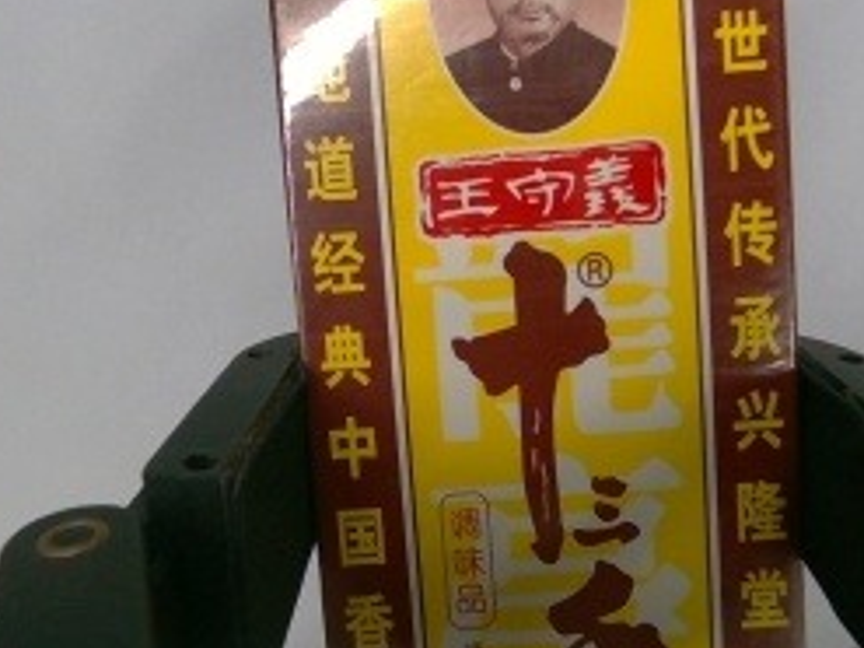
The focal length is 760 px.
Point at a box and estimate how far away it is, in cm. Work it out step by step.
Location: (533, 64)
Edges: (306, 346), (791, 321)
Apparent size = √((791 - 306)² + (346 - 321)²) = 486 px
Actual size ≈ 5.2 cm
Depth = focal length × actual size / apparent size = 760 × 5.2 / 486 = 8.1 cm
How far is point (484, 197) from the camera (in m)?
0.08
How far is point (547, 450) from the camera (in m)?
0.08
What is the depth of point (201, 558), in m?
0.07
